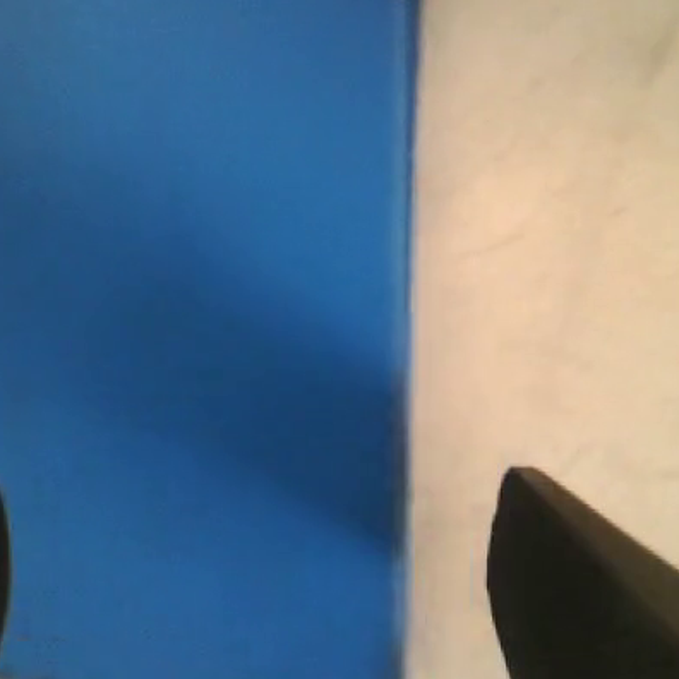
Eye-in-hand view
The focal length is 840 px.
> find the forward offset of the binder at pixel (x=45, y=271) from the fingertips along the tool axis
The binder at pixel (x=45, y=271) is 66 mm ahead.
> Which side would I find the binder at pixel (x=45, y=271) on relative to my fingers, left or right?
Pretty sure it's left.
